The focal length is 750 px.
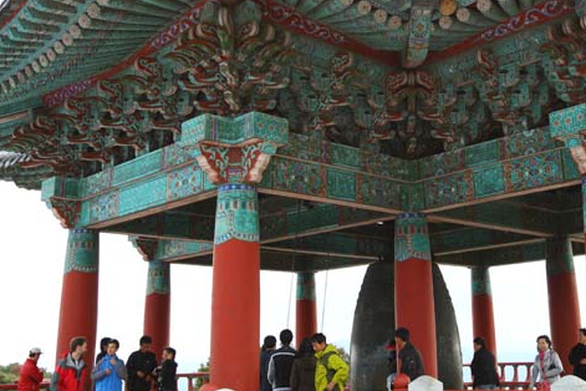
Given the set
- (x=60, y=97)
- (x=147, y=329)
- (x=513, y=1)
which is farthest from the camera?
(x=147, y=329)

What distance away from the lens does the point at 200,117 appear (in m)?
10.4

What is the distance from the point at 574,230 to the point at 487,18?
7.63 meters

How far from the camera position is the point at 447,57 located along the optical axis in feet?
37.0

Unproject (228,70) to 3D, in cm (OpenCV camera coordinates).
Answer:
(-85, -167, 997)

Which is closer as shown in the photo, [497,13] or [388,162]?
[497,13]

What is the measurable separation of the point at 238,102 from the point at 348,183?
2410 millimetres

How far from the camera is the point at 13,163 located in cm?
1706

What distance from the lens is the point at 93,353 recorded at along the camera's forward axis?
13643 mm

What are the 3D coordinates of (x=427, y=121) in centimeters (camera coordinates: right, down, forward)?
(221, -122, 1210)

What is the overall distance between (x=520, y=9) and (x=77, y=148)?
8.20 m

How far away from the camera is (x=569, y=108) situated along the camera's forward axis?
9.89 m

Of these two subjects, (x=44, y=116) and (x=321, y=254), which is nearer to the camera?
(x=44, y=116)

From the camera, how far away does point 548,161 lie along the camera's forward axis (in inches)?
420

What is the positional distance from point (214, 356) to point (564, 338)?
32.8 ft

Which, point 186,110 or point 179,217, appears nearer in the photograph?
point 186,110

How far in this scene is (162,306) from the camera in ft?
61.7

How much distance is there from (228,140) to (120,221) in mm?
3649

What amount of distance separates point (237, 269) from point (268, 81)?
8.41ft

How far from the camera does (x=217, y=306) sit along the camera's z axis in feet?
33.3

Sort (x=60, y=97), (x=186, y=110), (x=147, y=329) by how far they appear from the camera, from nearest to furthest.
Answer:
(x=186, y=110)
(x=60, y=97)
(x=147, y=329)

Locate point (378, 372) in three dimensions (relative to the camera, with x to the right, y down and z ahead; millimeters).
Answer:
(1427, 2893, 12493)

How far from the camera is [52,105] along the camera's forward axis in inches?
532
